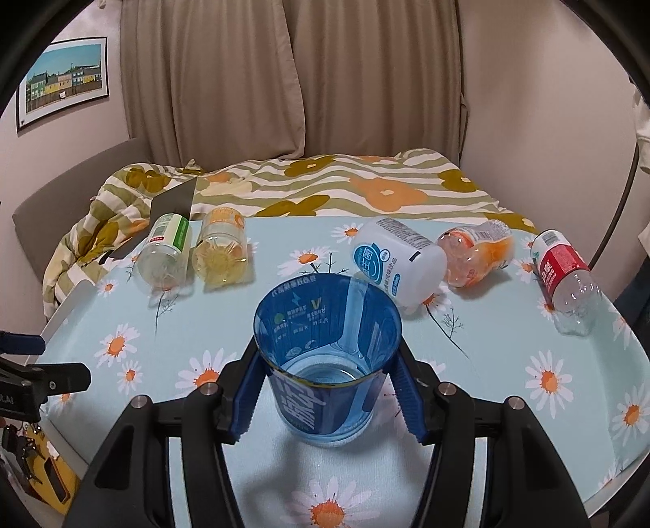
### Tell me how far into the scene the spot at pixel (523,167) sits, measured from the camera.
Maybe 727 millimetres.

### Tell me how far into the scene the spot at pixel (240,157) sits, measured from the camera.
Maybe 1412 millimetres.

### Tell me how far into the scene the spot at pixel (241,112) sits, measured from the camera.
Maybe 1206 millimetres.

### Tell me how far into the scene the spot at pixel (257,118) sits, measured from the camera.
Maybe 1224 millimetres.

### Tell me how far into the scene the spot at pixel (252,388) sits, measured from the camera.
Maybe 85 millimetres.

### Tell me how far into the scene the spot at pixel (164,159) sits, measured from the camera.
Maybe 1331 millimetres.

